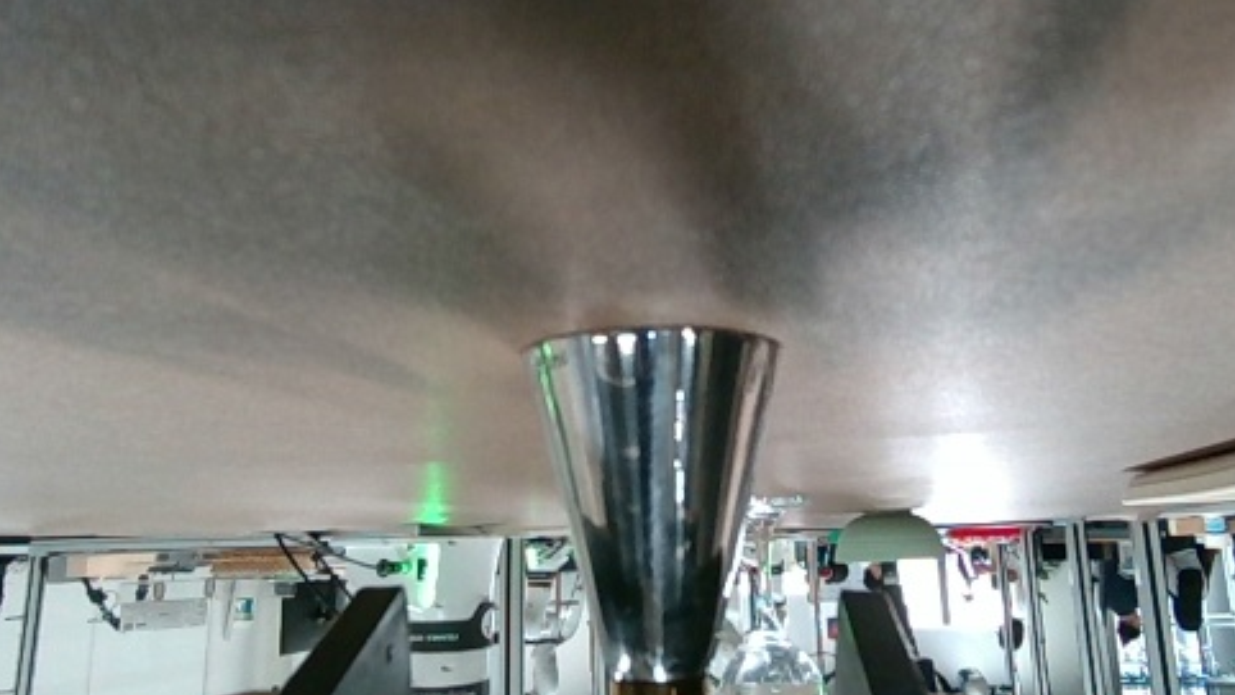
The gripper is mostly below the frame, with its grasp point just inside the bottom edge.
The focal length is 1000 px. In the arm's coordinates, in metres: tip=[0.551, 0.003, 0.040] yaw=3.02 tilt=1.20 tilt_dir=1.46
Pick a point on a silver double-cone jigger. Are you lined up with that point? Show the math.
Silver double-cone jigger: at (652, 488)
Where the gripper would land if lowered vertically: (610, 377)
Gap right in the picture ≈ 0.007 m
Gap up in the picture ≈ 0.027 m (as if seen from straight overhead; perspective puts the point's pixel below the landing spot)
Picture right, in the arm's axes = (cos(yaw), sin(yaw)) = (cos(3.02), sin(3.02)) = (-0.993, 0.121)
Picture up, in the arm's axes = (-sin(yaw), cos(yaw)) = (-0.121, -0.993)
Move = gap right × picture right + gap up × picture up = 0.007 × (-0.993, 0.121) + 0.027 × (-0.121, -0.993) = (-0.010, -0.026) m
Target = tip + move = (0.551, 0.003) + (-0.010, -0.026) = (0.541, -0.023) m
Distance to move = √((-0.010)² + (-0.026)²) = 0.028 m
Lined up (within 0.02 m)? 0.028 ≥ 0.02, so no
